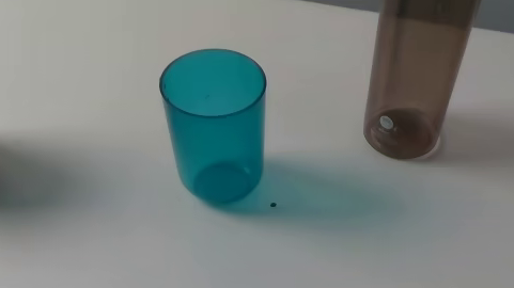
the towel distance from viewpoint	Not in view
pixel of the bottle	<422, 54>
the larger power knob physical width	Can't see any larger power knob
